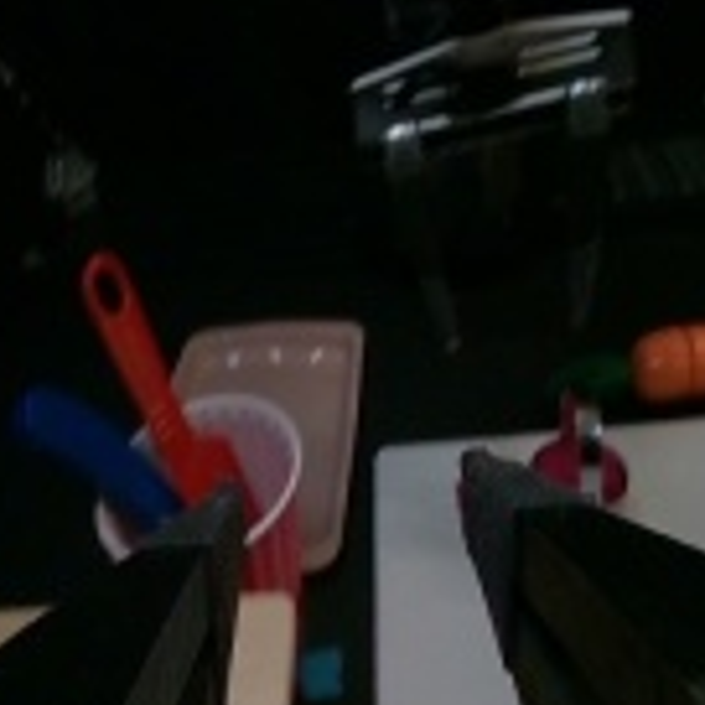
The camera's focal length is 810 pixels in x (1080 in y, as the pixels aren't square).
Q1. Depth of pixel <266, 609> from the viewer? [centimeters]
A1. 25.6cm

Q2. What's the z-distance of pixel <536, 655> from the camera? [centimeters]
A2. 12.1cm

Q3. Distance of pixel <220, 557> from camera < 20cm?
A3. yep

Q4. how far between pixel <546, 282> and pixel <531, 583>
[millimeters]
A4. 433mm

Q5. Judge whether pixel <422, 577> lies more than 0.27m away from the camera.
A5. yep

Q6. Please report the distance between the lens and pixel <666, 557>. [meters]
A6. 0.098m

